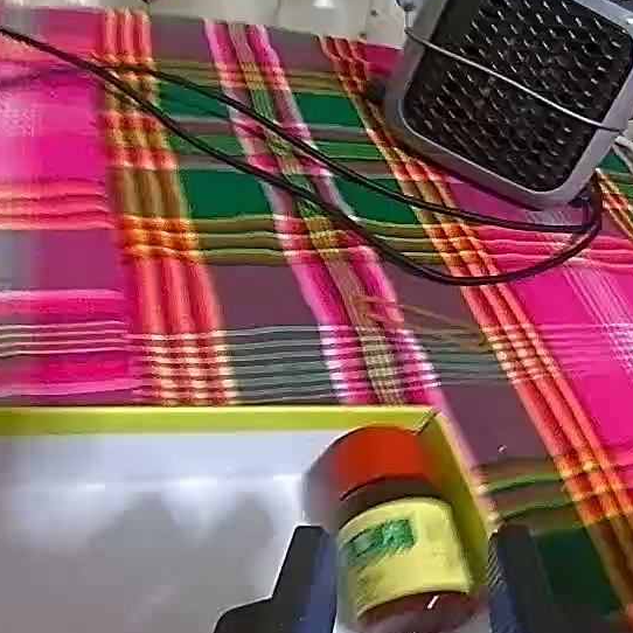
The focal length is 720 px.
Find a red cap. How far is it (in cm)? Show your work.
Location: (374, 453)
Edge pixels: (320, 469), (423, 448)
Apparent span = √((423 - 320)² + (469 - 448)²) = 105 px
Real span ≈ 3.0 cm
Distance from the camera = focal length × real span / apparent span = 720 × 3.0 / 105 = 20.6 cm
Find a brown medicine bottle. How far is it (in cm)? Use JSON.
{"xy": [407, 574], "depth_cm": 17.6}
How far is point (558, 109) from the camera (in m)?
0.332
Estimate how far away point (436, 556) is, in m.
0.180
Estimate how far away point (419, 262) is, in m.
0.316
